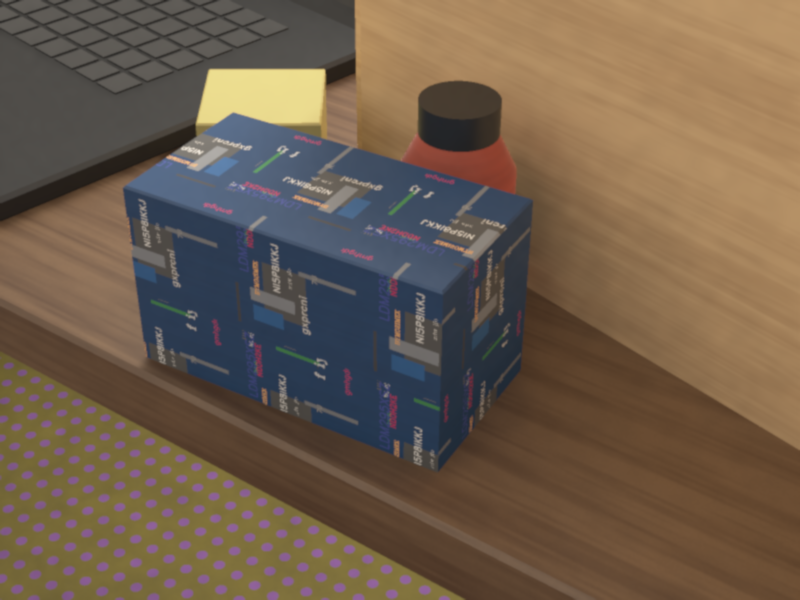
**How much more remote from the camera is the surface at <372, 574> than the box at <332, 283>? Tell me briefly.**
109.5 cm, approximately.

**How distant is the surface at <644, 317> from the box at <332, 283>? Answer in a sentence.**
I'd say 13.1 cm.

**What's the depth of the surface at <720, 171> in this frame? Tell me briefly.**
43.5 cm.

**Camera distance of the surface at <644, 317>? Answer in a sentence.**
I'd say 49.0 cm.

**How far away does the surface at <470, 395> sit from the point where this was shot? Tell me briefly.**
45.1 cm or so.

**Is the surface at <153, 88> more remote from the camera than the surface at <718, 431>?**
Yes.

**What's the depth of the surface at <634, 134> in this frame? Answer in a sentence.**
The surface at <634, 134> sits about 45.8 cm away.

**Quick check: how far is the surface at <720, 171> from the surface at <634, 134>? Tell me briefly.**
Roughly 3.7 cm.

